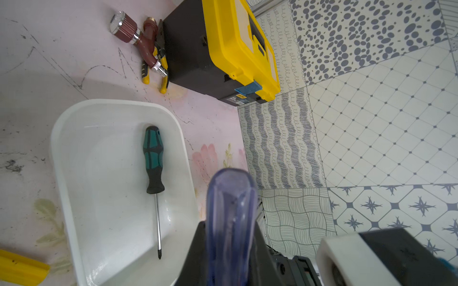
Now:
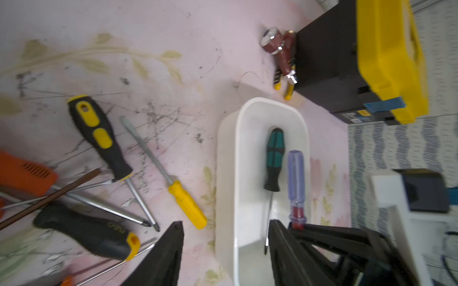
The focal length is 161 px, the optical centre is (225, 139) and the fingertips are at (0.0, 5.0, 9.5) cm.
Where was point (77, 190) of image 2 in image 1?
out of view
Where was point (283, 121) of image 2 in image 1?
[154, 117]
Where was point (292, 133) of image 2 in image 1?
[167, 128]
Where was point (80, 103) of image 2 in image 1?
out of view
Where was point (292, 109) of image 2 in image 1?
[154, 105]
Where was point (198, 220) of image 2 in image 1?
[27, 277]
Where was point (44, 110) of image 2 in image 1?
out of view
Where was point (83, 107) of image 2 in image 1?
out of view
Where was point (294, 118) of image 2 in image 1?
[162, 113]
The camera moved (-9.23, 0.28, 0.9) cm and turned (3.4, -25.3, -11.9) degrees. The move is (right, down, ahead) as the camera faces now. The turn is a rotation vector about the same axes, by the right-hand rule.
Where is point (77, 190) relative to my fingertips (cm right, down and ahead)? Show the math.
Match in image 1: out of view, so can't triangulate
Depth ~ 14.7 cm
Right of the camera ~ -13.6 cm
Down from the camera ~ 4.4 cm
From the fingertips = (right, down, depth) - fingertips = (-13.6, 4.4, 14.7) - (0.0, 5.0, 9.5) = (-13.6, -0.6, 5.2) cm
Between the fingers? no
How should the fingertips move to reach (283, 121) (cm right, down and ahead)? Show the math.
Match in image 1: (154, 117)
Lens distortion: small
Without the rotation = (154, 117) rotated by (-3.4, 25.3, 11.9) degrees = (233, 122)
Shift in x = 233 - 283 = -50 px
Pixels from centre = 233 - 225 = 8 px
Depth = (focal length * move right - pixels from centre * move ahead) / shift = (161 * (-9.23) - 8 * 0.9) / (-50) = (-1486.03 - 7.2) / (-50) = -1493.23 / (-50) = 29.9 cm
Right of the camera ~ 10.9 cm
Down from the camera ~ -3.2 cm
From the fingertips = (right, down, depth) - fingertips = (10.9, -3.2, 29.9) - (0.0, 5.0, 9.5) = (10.9, -8.2, 20.4) cm
Between the fingers? no
